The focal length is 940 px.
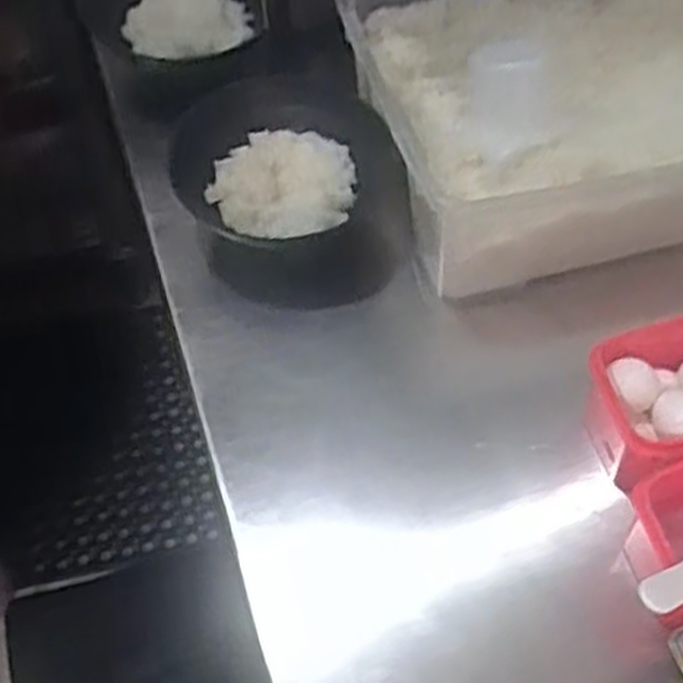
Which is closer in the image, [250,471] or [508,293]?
[250,471]

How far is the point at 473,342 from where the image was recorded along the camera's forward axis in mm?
777

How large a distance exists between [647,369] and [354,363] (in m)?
0.231

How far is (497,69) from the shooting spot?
0.770 metres

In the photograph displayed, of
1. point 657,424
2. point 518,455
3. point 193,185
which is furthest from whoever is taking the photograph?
point 193,185

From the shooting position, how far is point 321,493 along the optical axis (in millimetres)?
724

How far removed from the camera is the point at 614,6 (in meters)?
0.861

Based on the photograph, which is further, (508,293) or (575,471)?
(508,293)

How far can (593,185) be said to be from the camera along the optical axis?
2.310 feet

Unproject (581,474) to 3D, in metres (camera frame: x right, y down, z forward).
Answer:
(0.189, 0.105, 0.725)

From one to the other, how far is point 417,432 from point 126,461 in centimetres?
94.4

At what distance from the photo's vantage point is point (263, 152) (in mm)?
815

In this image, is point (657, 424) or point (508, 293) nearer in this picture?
point (657, 424)

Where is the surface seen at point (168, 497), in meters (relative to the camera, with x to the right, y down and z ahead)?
(-0.283, 0.258, 1.547)

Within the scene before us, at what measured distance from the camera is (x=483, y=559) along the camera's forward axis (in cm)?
71.1

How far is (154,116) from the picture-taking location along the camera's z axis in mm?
881

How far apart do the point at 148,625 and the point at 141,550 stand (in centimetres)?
16.7

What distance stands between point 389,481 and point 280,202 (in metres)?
0.256

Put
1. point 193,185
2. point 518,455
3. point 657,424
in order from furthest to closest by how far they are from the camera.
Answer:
point 193,185, point 518,455, point 657,424

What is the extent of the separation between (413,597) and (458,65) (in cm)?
47.5

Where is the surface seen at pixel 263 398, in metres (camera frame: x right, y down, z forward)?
(-0.061, 0.046, 0.754)

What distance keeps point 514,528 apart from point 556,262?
0.227 metres

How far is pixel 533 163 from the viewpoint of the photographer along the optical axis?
0.768 m
